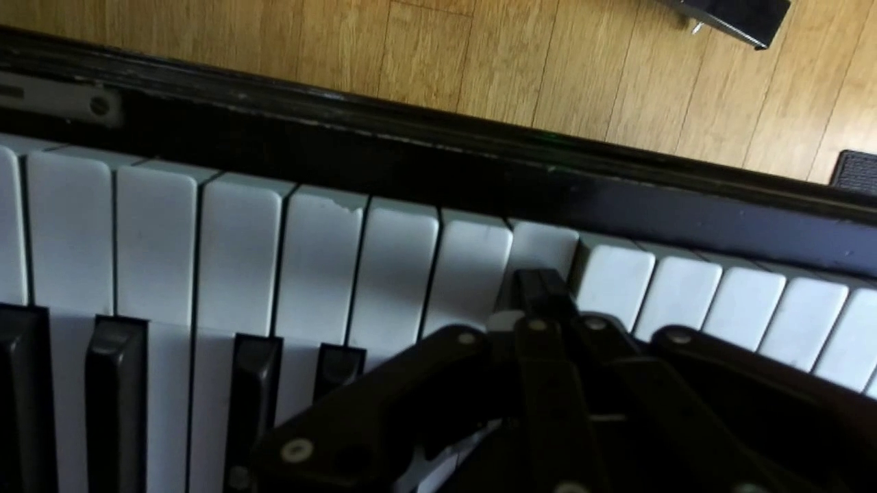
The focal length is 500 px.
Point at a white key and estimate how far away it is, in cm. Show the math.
Pixel: (324, 211)
Edge pixels: (277, 302), (348, 313)
Apparent span = sqrt((348 - 277)^2 + (313 - 302)^2) = 72 px
True span ≈ 2.2 cm
Depth = focal length * true span / apparent span = 500 * 2.2 / 72 = 15.3 cm
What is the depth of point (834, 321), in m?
0.17
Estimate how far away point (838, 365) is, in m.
0.18
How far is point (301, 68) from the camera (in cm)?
82.8
